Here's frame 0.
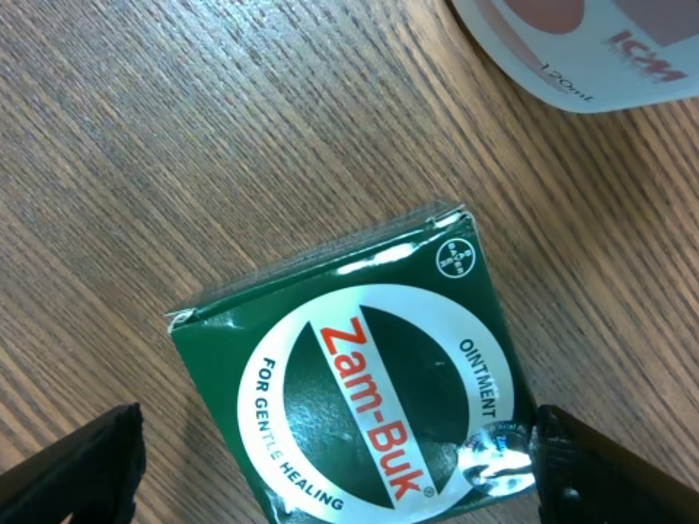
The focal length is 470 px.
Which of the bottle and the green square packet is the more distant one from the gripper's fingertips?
the bottle
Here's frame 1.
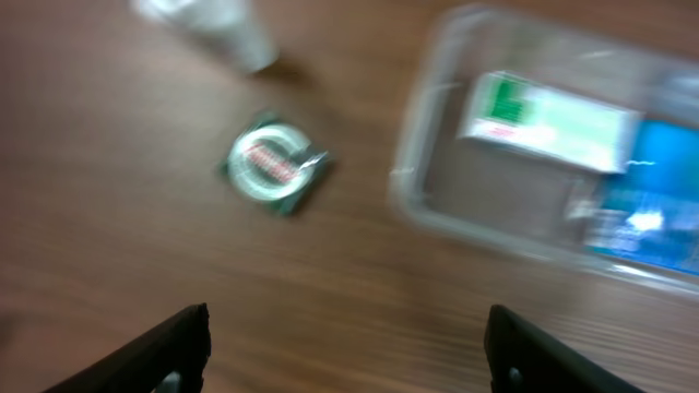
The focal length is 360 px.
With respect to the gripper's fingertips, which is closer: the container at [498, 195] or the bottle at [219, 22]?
the bottle
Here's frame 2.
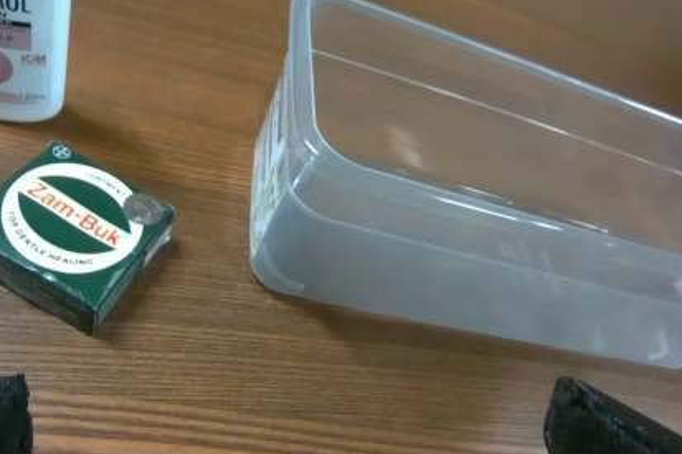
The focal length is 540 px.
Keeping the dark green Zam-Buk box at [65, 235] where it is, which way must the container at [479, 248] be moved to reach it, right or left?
left
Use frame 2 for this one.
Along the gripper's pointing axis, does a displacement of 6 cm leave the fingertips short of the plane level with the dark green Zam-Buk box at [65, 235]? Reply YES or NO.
YES
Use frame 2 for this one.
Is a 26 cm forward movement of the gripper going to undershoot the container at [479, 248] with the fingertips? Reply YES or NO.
NO
